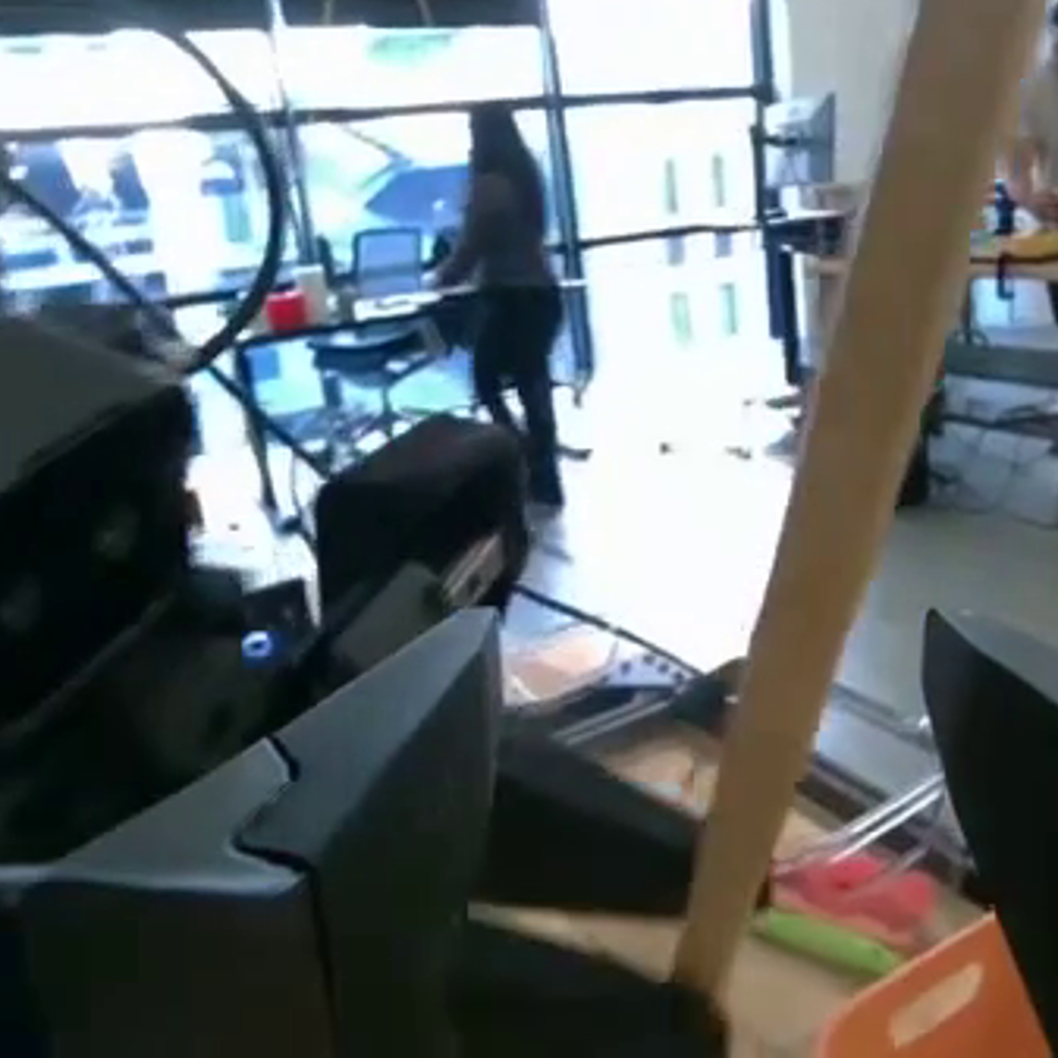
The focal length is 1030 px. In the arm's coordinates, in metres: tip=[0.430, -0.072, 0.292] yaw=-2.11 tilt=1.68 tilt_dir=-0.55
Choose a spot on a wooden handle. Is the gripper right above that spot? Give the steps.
Wooden handle: at (974, 58)
Spot straight below the gripper: (758, 828)
Offset right in the image ≈ 0.020 m
Offset up in the image ≈ -0.026 m, ignoring height (the point only appears above the landing spot because of the viewpoint)
Image right, in the arm's axes = (cos(yaw), sin(yaw)) = (cos(-2.11), sin(-2.11)) = (-0.513, -0.858)
Image up, in the arm's axes = (-sin(yaw), cos(yaw)) = (0.858, -0.513)
Move = offset right × image right + offset up × image up = 0.020 × (-0.513, -0.858) + (-0.026) × (0.858, -0.513) = (-0.033, -0.004) m
Target = tip + move = (0.430, -0.072) + (-0.033, -0.004) = (0.397, -0.076) m
Distance to move = √((-0.033)² + (-0.004)²) = 0.033 m
Lined up (within 0.02 m)? 0.033 ≥ 0.02, so no
